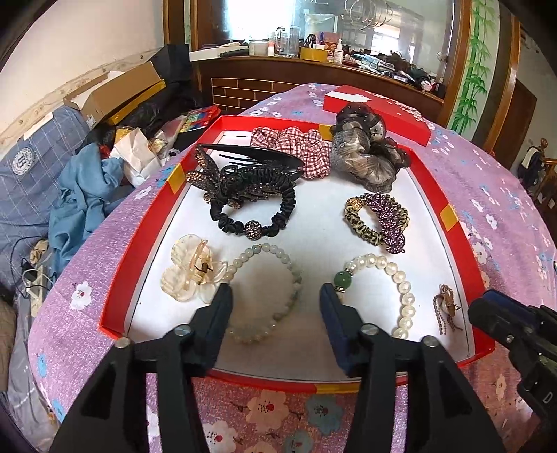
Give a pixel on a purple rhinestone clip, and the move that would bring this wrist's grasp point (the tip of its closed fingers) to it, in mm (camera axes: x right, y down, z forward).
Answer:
(390,223), offset (91, -42, 23)

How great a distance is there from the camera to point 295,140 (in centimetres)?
19.2

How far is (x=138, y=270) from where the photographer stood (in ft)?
0.41

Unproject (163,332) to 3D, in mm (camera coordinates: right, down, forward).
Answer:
(-72, 63, 111)

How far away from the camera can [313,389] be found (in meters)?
0.08

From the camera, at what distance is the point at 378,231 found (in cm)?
16.8

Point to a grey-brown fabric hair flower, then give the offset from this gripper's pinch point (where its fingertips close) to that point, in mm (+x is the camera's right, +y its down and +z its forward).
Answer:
[366,153], offset (85, -110, 51)

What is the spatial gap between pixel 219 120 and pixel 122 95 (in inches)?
30.14

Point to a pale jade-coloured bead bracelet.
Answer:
[280, 254]

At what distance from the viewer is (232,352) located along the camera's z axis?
0.358 feet

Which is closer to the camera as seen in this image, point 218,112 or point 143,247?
point 143,247

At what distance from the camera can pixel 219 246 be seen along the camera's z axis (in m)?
0.15

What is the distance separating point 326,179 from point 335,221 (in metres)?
0.06

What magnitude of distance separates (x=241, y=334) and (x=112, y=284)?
0.281 feet

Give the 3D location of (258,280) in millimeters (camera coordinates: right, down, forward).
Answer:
(-12, 31, 137)

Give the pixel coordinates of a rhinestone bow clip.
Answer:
(222,177)

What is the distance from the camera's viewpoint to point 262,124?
24.8 cm

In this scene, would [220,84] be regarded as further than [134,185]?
Yes

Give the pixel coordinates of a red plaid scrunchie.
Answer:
[302, 146]

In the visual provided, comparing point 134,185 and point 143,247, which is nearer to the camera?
point 143,247

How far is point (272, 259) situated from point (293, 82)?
85.6cm

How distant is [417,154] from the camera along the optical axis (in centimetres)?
30.2

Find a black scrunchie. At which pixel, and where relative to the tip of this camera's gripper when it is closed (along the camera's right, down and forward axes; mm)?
(264, 215), offset (-10, -49, 41)
